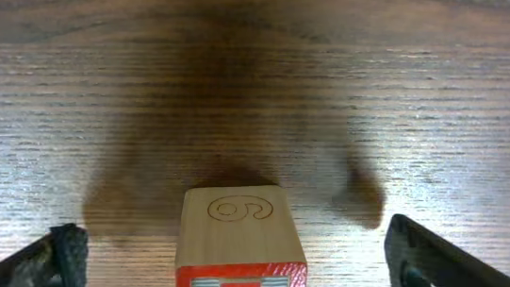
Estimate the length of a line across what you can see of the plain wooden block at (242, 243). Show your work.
True span ≈ 2.9 cm
Edges: (178, 243), (300, 243)
Span in the image = 300 - 178 = 122 px
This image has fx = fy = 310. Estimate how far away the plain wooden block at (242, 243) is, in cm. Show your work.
Depth = focal length × true span / span in the image = 310 × 2.9 / 122 = 7.4 cm
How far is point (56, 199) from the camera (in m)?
0.10
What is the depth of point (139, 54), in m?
0.08
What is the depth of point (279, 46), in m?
0.08
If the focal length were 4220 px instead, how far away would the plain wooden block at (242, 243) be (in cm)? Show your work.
Depth = focal length × true span / span in the image = 4220 × 2.9 / 122 = 100.3 cm
